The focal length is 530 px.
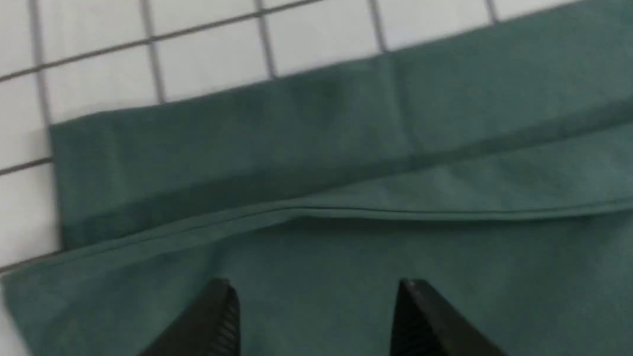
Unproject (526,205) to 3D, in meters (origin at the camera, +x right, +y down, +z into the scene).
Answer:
(0.080, 0.010, 0.205)

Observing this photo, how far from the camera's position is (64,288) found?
21.0 cm

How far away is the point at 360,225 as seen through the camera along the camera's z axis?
209 mm

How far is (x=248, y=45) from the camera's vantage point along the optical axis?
0.220 meters

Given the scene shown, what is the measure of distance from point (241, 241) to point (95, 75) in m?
0.094

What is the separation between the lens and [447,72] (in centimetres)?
21.5

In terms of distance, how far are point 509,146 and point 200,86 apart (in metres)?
0.125

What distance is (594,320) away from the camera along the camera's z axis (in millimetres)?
202

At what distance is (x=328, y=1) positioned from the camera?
0.730 ft

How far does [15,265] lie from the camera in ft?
0.696

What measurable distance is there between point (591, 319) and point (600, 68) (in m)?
0.097

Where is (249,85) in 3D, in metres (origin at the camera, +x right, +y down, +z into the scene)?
(-0.027, -0.038, 0.216)

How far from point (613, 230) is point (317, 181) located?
0.114m

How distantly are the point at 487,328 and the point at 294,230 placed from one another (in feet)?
0.268

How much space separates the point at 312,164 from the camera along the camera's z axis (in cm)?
21.2

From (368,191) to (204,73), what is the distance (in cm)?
8.3

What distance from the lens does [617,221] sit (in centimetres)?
20.7

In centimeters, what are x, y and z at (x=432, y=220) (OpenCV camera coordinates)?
(4.5, 1.7, 20.7)
